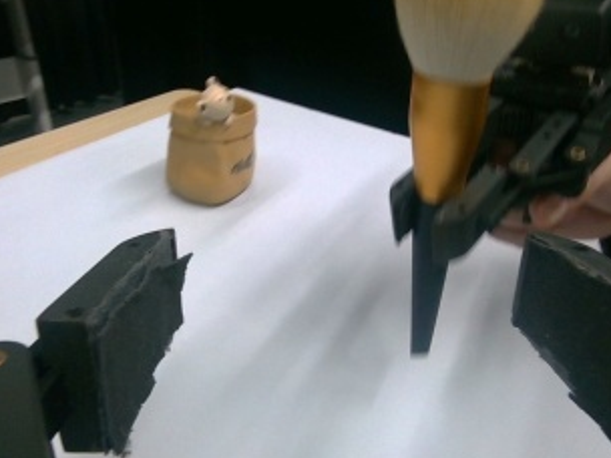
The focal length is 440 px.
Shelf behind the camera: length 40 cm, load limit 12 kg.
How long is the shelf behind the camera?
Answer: The shelf behind the camera is 40 cm long.
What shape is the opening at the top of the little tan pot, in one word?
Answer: Round
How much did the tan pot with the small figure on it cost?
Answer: I can't tell its price from the photo.
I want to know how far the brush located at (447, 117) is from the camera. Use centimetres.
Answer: ~15.2 cm
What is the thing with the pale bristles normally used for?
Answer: Applying makeup powder
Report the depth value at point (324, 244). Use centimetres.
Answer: ~35.7 cm
